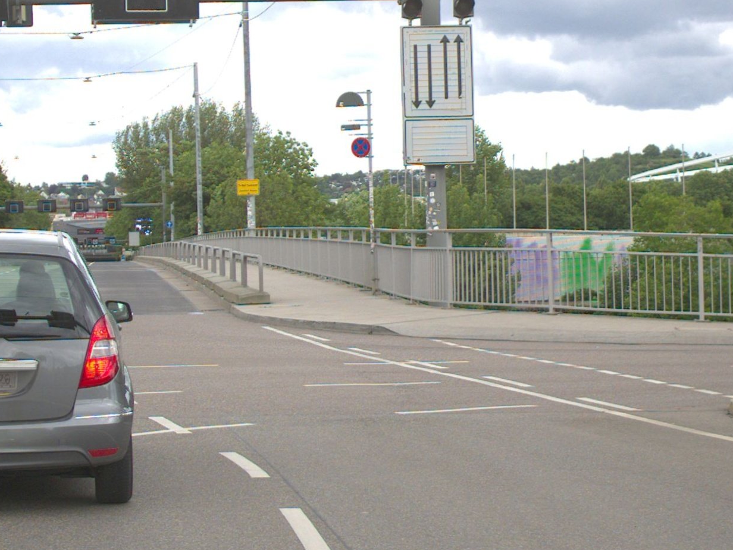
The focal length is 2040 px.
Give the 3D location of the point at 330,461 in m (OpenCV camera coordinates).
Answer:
(-0.24, 1.25, 13.83)

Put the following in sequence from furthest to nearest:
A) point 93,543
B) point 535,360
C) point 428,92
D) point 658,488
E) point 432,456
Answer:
1. point 428,92
2. point 535,360
3. point 432,456
4. point 658,488
5. point 93,543

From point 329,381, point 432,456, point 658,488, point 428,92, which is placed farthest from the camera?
point 428,92

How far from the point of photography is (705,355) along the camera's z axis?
25546mm

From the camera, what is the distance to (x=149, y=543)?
33.7ft

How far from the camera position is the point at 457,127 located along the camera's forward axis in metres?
35.4

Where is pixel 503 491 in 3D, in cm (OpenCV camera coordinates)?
(81, 129, 1222)

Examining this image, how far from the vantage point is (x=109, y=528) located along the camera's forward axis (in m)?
10.7

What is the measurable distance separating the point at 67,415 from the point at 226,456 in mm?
3510

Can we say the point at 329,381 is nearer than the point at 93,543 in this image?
No

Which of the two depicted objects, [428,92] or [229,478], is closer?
[229,478]

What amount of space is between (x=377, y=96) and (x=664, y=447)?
25.9 meters

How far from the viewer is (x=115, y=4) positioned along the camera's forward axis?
34.5 metres

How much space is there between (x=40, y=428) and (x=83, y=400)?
0.26 metres

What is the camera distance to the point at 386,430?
16.0m

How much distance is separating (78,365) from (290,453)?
3884 mm

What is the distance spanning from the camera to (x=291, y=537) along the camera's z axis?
10.4 m

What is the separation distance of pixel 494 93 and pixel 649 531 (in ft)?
90.7

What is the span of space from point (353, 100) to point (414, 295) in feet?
14.6

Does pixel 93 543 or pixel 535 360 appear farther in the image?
pixel 535 360

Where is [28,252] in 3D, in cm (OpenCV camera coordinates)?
(-179, -12, 1075)

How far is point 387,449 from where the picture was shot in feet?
48.0

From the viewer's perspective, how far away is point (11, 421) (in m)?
10.5
